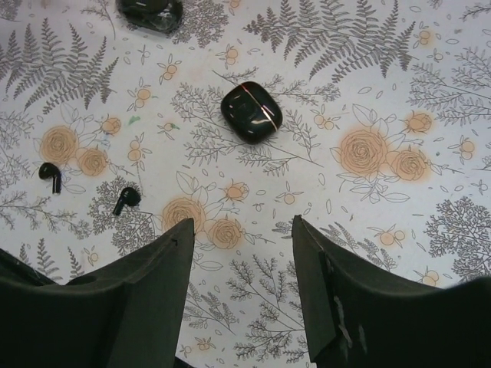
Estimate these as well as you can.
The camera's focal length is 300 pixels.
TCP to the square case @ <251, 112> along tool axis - 13.2 centimeters
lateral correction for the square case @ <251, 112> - Right by 0.5 centimeters
